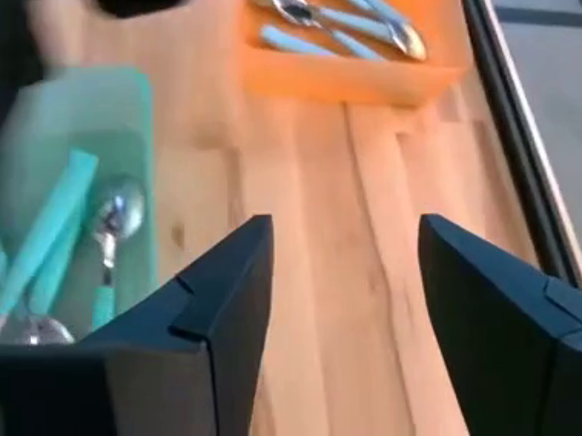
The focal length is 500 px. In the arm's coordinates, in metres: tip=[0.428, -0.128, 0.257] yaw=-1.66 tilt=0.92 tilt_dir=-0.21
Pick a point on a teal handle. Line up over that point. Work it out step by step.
Teal handle: at (65, 198)
Going straight down, the gripper lands at: (266, 390)
Gap right in the image ≈ -0.141 m
Gap up in the image ≈ 0.107 m
Image right, in the arm's axes = (cos(yaw), sin(yaw)) = (cos(-1.66), sin(-1.66)) = (-0.089, -0.996)
Image up, in the arm's axes = (-sin(yaw), cos(yaw)) = (0.996, -0.089)
Move = gap right × image right + gap up × image up = -0.141 × (-0.089, -0.996) + 0.107 × (0.996, -0.089) = (0.119, 0.131) m
Target = tip + move = (0.428, -0.128) + (0.119, 0.131) = (0.547, 0.003) m
Length of the move = √(0.119² + 0.131²) = 0.177 m
Lined up already (within 0.02 m)? 0.177 ≥ 0.02, so no
